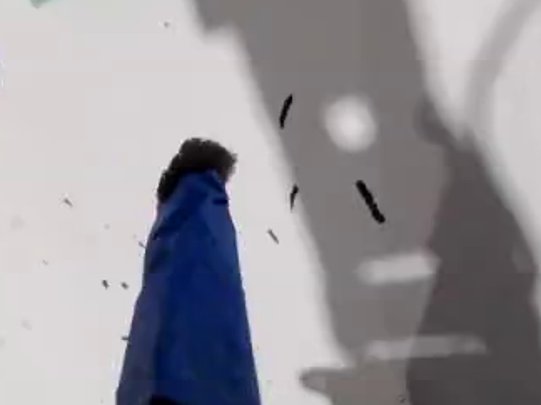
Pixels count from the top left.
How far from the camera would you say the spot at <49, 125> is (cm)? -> 25.9 cm
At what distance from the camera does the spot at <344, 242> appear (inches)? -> 9.6 in
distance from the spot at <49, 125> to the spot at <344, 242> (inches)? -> 4.0 in
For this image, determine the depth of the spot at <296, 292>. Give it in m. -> 0.256 m
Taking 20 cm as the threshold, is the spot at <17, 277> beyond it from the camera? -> yes
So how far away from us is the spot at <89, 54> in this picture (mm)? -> 244 mm
